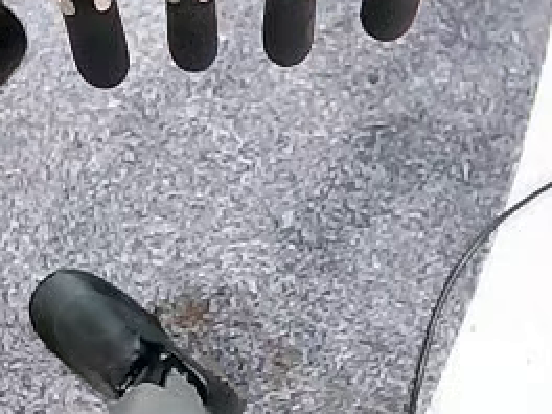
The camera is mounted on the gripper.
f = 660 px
- Pixel column 15, row 155 — depth?
- 540 mm
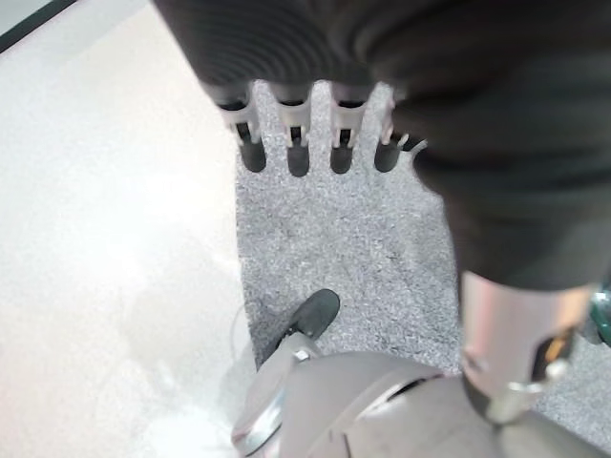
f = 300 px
- Pixel column 234, row 385 — depth?
- 589 mm
